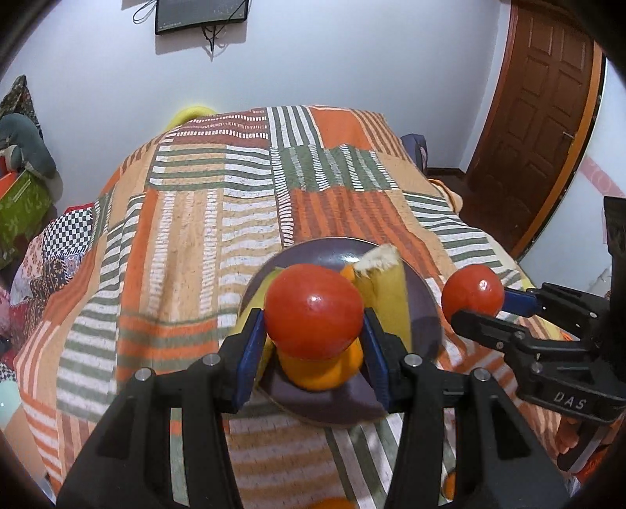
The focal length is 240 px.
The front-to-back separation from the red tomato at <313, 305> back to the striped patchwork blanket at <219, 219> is 8 inches.
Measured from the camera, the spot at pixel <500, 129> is 51 inches away.
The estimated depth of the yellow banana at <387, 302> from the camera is 6 inches.
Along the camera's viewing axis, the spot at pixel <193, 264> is 10 inches out.
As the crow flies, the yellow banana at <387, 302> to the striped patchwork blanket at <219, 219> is 9 inches.
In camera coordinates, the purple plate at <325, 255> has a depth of 10 inches.
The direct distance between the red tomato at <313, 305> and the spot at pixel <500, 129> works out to 86 inches.
